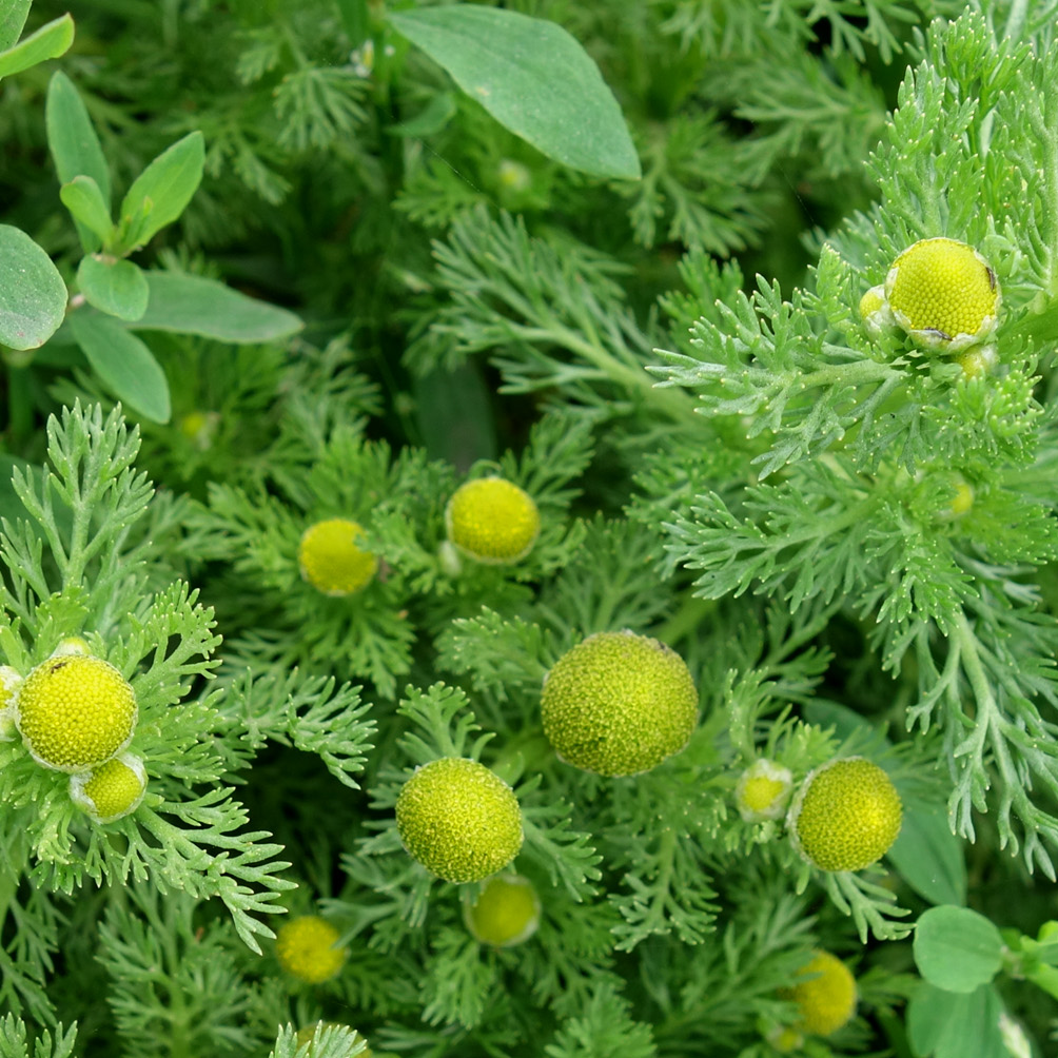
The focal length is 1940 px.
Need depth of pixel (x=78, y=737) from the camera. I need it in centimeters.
about 9.5 cm
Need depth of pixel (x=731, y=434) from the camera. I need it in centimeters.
about 11.6 cm
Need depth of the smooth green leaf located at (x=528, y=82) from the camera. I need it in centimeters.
about 11.5 cm
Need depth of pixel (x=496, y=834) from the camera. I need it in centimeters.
about 10.4 cm
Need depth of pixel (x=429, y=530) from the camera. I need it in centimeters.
about 12.0 cm
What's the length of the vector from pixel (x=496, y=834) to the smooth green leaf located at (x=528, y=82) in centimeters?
about 4.4 cm
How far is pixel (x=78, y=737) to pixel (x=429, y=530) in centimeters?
about 3.0 cm
